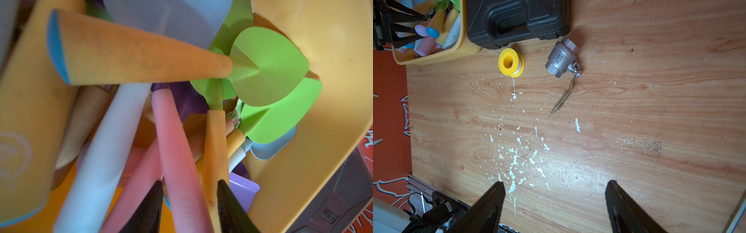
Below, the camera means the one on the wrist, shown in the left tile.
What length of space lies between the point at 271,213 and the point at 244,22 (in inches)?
8.23

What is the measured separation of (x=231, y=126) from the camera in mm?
145

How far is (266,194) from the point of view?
177mm

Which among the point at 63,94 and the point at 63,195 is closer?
the point at 63,94

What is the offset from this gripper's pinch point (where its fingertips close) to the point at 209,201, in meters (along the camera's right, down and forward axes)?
(0.017, 0.016, 0.009)

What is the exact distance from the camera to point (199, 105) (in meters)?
0.143

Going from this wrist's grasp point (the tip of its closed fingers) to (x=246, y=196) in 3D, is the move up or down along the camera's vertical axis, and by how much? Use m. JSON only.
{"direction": "down", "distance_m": 0.057}

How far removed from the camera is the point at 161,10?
0.306 feet

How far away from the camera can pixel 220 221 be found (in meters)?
0.084

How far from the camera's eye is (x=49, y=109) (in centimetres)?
6.7

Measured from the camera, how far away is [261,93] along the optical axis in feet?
0.440

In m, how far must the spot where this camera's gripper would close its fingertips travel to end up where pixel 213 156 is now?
0.031

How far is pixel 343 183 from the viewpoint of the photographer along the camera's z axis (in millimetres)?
186

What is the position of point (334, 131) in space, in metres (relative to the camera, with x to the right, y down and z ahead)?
(0.170, 0.020, 0.152)

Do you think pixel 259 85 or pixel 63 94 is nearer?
pixel 63 94

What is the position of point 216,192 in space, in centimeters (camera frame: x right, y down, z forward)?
(2.2, 6.0, 10.5)

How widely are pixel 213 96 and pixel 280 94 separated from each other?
76 mm

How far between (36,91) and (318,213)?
32.5cm

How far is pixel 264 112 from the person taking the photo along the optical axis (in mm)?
164

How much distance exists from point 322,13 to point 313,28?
0.040 ft

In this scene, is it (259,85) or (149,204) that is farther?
(259,85)

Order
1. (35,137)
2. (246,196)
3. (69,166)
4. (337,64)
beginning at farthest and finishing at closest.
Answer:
(246,196) → (337,64) → (69,166) → (35,137)

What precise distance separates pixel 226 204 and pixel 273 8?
0.494ft

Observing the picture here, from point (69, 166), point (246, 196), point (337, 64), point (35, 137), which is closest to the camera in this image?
point (35, 137)

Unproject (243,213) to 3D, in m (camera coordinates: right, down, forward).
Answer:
(0.027, 0.047, 0.065)

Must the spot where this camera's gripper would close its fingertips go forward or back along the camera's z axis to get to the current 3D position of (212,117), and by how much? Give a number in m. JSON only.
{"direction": "forward", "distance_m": 0.023}

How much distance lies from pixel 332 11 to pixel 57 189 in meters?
0.247
